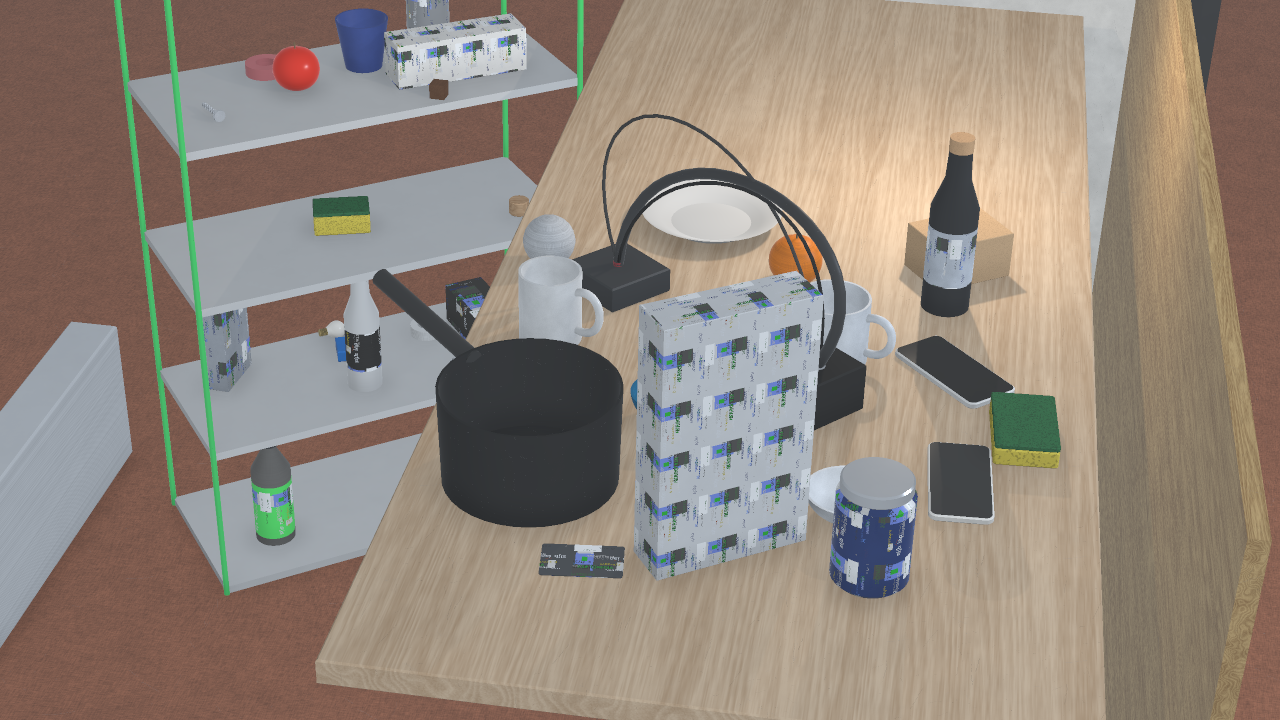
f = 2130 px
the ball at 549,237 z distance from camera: 2.7m
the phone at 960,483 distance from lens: 2.3m
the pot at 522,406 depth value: 2.4m
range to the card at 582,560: 2.2m
